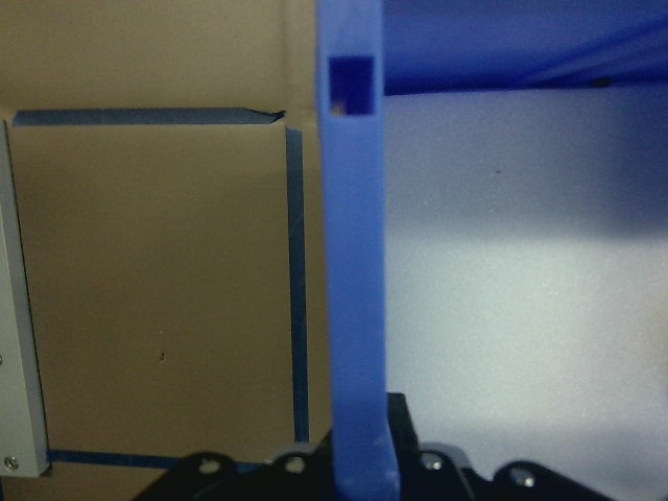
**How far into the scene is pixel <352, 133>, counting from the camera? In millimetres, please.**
87

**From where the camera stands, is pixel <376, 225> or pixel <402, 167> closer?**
pixel <376, 225>

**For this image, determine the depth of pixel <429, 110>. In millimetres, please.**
265

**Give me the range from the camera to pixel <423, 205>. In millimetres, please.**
276

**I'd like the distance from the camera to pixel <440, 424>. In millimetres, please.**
300

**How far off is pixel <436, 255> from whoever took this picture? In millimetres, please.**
281

